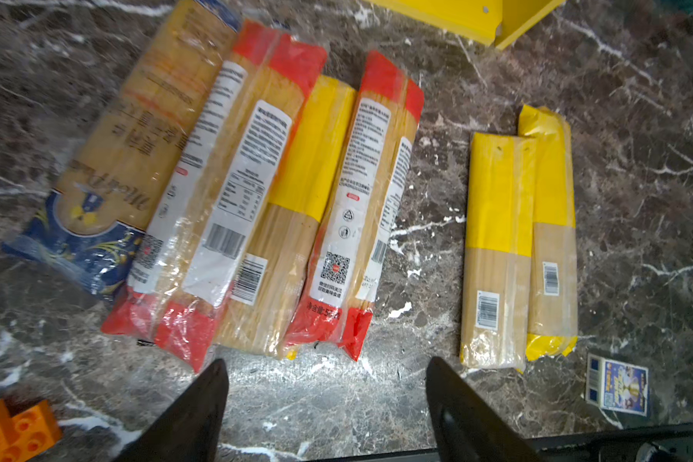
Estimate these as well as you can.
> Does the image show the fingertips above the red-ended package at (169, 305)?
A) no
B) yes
A) no
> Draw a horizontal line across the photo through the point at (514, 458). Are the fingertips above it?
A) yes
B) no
A) yes
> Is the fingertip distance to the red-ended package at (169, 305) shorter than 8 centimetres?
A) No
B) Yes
A) No
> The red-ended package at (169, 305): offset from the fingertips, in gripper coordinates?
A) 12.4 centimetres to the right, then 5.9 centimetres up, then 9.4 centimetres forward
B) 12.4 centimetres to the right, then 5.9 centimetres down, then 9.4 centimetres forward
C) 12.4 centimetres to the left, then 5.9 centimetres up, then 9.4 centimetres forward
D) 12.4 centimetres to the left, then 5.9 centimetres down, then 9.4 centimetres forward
D) 12.4 centimetres to the left, then 5.9 centimetres down, then 9.4 centimetres forward
